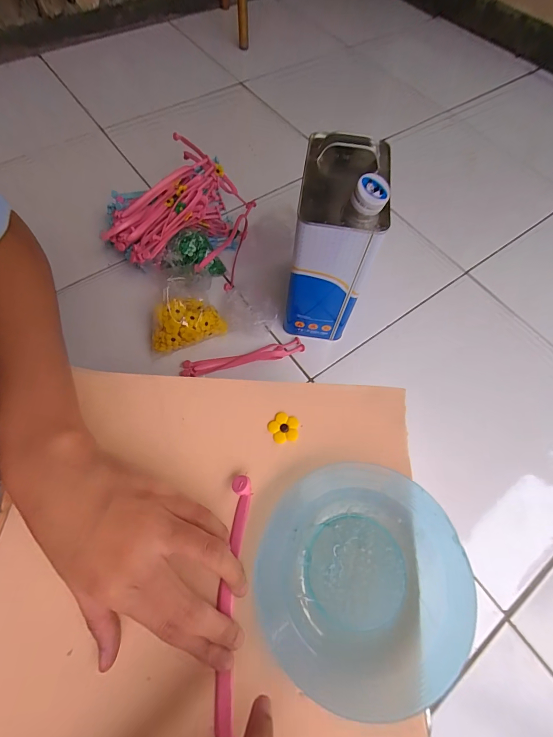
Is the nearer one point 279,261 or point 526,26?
point 279,261

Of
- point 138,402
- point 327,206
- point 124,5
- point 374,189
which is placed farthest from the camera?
point 124,5

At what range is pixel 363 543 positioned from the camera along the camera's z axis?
0.227 metres

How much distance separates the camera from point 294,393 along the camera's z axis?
0.892 ft

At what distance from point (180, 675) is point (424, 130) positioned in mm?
1089

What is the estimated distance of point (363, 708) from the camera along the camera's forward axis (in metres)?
0.178

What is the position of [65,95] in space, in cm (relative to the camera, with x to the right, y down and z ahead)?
(-51.0, -66.1, 80.7)

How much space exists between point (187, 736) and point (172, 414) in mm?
188

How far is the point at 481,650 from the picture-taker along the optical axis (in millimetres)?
407

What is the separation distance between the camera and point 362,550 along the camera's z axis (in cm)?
22.6

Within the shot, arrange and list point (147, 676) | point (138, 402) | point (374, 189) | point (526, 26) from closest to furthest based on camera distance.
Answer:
1. point (147, 676)
2. point (138, 402)
3. point (374, 189)
4. point (526, 26)

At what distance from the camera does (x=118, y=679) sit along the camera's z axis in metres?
0.194

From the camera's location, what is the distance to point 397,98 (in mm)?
948

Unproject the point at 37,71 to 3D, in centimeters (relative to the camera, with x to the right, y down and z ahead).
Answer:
(-58.9, -73.3, 82.3)

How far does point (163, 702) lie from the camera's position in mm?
191

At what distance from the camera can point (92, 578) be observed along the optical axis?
0.181 m

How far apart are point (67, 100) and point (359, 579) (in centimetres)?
113.3

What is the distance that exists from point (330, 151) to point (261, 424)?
1.152 feet

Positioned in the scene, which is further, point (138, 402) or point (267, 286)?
point (267, 286)

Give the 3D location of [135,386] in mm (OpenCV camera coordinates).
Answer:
(-114, 15, 269)

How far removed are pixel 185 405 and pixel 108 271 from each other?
1.508 feet

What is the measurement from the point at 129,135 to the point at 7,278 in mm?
978

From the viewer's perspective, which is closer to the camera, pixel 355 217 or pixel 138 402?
pixel 138 402
